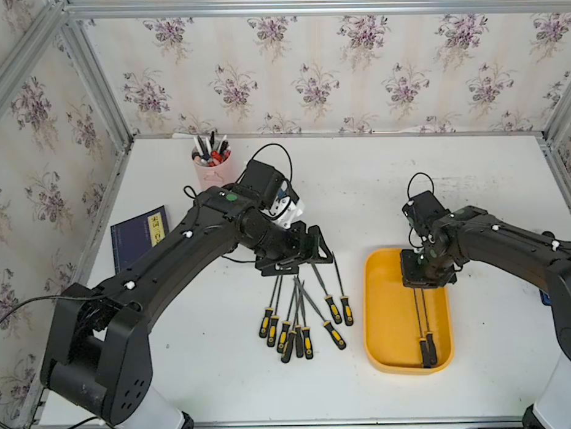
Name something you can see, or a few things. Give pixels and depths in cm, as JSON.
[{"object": "pens in cup", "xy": [206, 152], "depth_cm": 106.3}, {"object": "pink pen cup", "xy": [209, 177], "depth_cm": 103.8}, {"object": "diagonal flat file", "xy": [336, 337], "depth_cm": 87.2}]
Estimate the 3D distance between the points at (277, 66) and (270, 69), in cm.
2.0
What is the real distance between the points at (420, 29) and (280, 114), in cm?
41.9
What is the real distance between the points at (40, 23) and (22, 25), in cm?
3.6
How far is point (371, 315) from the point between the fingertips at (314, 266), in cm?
18.2
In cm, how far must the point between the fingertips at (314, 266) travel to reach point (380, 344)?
20.6
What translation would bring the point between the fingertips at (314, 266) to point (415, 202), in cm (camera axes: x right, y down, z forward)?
17.8, -11.8, -3.2
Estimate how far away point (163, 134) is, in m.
1.25
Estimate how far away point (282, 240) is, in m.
0.73
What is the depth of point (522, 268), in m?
0.58
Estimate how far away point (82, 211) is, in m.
1.07
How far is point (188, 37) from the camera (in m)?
1.04
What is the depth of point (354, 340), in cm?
87.3
